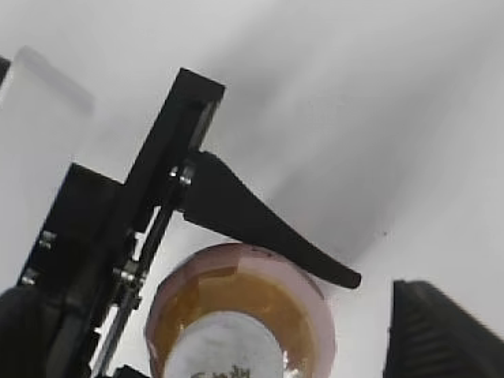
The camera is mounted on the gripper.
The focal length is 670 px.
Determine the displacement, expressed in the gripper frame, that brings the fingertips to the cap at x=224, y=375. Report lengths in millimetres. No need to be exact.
Right: 2 millimeters, down: 34 millimeters, forward: 30 millimeters
